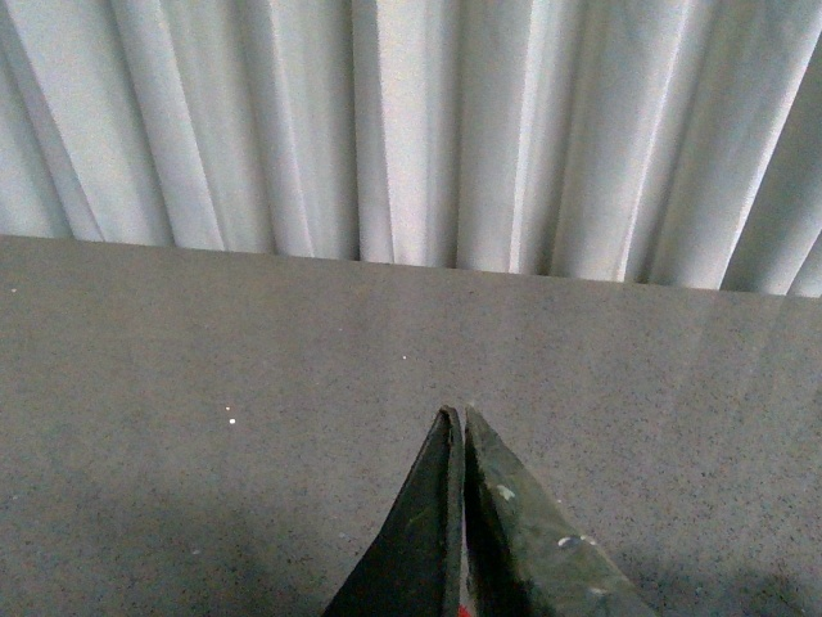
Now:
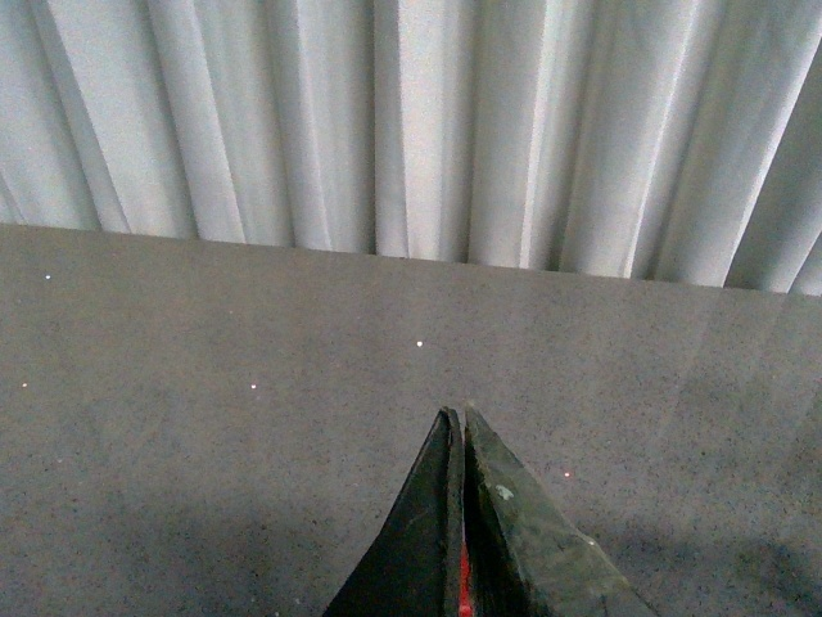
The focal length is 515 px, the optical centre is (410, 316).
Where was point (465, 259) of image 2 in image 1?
[453, 264]
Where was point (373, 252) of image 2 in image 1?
[356, 258]
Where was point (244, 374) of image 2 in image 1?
[219, 394]
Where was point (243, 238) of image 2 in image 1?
[221, 245]
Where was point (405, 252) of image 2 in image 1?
[390, 258]
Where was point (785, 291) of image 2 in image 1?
[783, 293]
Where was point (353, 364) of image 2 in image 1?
[335, 381]
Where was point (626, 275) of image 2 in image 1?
[619, 280]
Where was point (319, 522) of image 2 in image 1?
[294, 560]
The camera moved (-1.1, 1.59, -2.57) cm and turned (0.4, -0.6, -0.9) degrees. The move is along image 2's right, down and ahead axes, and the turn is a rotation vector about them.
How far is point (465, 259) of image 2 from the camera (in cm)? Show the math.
Same point in image 1: (453, 264)
Lens distortion: small
Without the rotation = (453, 264) rotated by (-0.4, 0.6, 0.9) degrees = (459, 268)
Disparity in y = 268 − 259 = 9 px, too small to triangulate
Depth ≈ 71.4 cm
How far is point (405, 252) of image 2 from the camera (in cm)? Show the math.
Same point in image 1: (390, 258)
Lens distortion: small
Without the rotation = (390, 258) rotated by (-0.4, 0.6, 0.9) degrees = (396, 261)
Disparity in x = 396 − 405 = -9 px, too small to triangulate
Depth ≈ 68.3 cm
